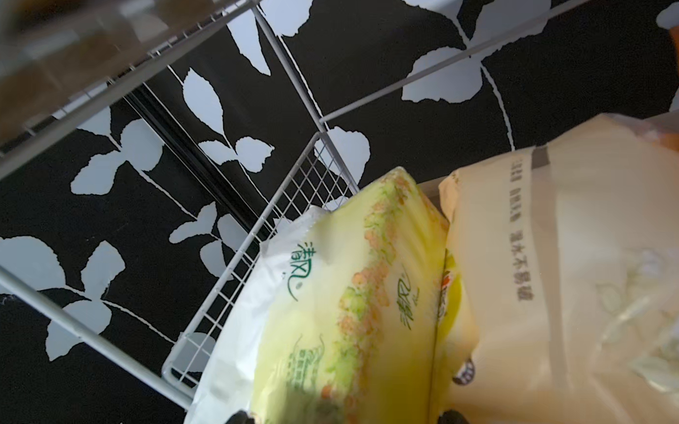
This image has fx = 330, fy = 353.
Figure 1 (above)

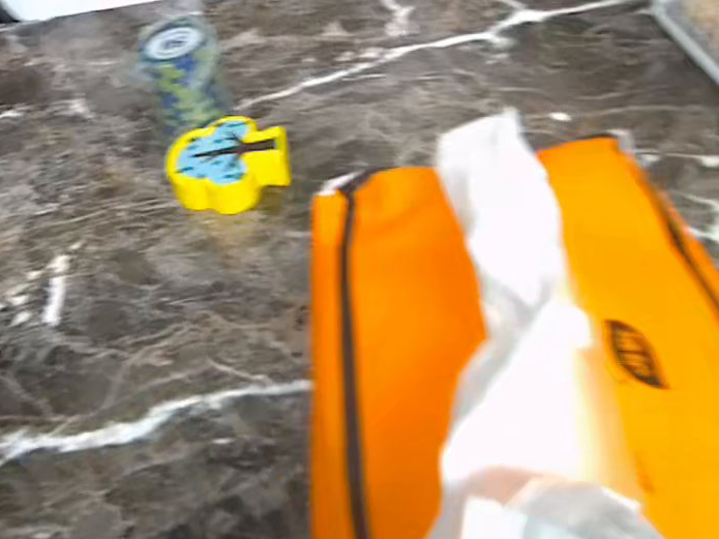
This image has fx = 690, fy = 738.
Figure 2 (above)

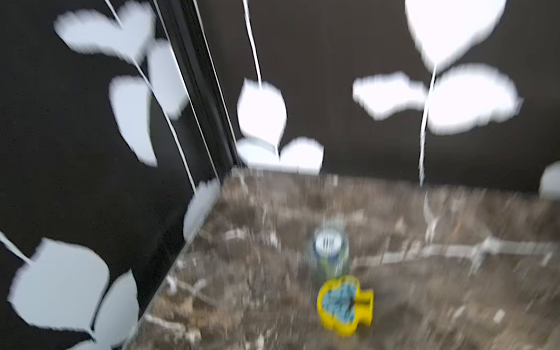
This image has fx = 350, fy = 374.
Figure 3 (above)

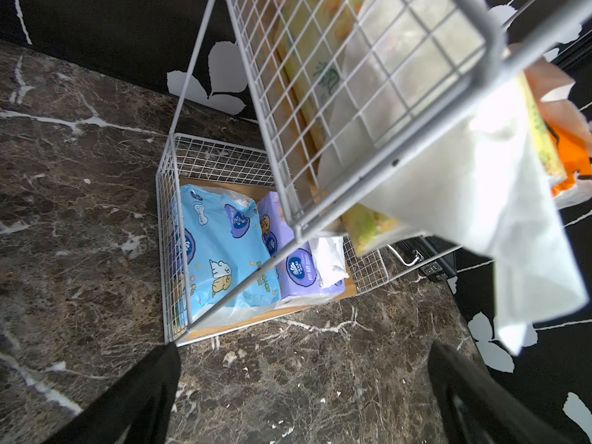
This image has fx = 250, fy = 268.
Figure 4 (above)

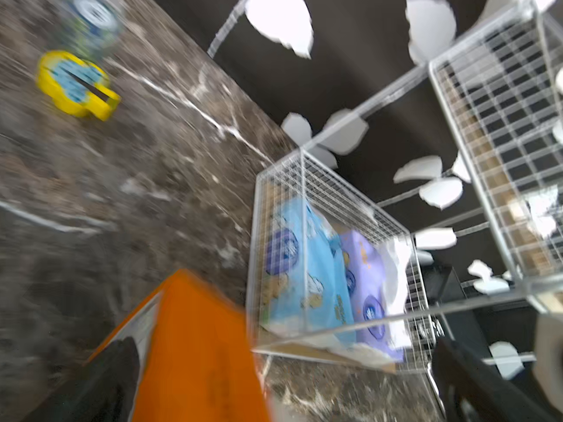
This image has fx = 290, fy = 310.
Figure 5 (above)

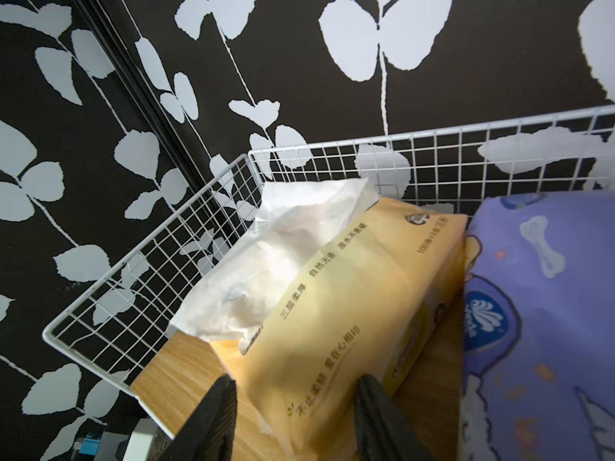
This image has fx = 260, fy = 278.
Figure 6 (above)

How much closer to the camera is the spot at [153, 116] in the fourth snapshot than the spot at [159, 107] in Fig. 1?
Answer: 22.5 centimeters.
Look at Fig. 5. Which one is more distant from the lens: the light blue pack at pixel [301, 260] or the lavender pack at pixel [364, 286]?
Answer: The lavender pack.
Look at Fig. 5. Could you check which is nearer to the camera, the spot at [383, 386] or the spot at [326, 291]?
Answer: The spot at [326, 291].
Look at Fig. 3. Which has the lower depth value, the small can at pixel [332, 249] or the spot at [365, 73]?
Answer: The small can at pixel [332, 249].
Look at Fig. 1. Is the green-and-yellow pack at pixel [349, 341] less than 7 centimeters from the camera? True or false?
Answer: False.
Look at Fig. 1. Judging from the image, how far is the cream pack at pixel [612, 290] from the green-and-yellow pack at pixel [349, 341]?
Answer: Approx. 6.8 centimeters.
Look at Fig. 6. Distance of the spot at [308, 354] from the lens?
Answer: Approx. 9.3 centimeters.
